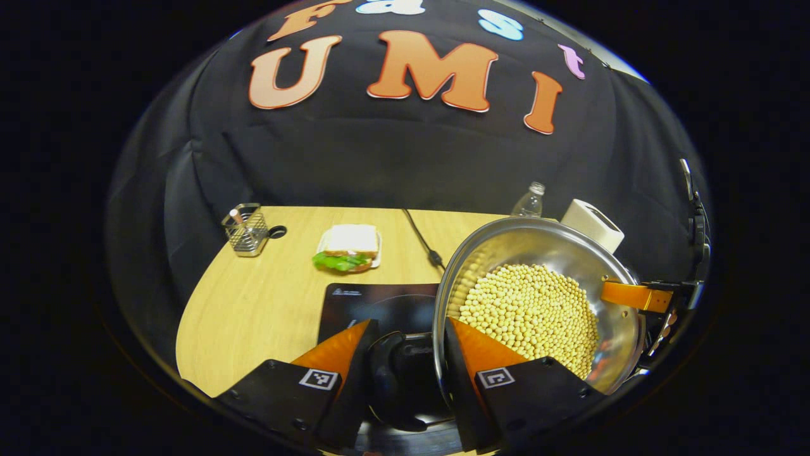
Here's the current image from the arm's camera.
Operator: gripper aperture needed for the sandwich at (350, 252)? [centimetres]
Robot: About 10.2 centimetres.
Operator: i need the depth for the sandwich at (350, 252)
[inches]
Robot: Somewhere near 13.8 inches.
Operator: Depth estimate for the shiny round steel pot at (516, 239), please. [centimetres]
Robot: I'd estimate 19.2 centimetres.
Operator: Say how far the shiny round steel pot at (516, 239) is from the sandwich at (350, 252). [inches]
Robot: Roughly 10.7 inches.
